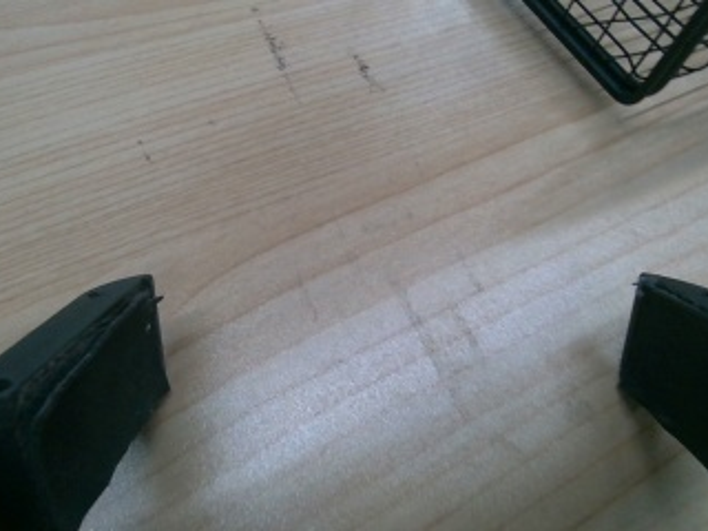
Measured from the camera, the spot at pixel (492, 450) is 92 millimeters away.
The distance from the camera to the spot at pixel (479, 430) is 94 millimeters.
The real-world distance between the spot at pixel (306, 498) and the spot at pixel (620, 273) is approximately 83 millimeters.
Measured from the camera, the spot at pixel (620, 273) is 109 millimeters away.
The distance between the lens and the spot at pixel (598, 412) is 95 millimeters.
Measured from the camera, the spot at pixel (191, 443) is 92 millimeters away.
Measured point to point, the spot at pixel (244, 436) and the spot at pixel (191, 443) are 10 millimeters apart.
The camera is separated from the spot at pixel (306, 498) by 88 millimeters.
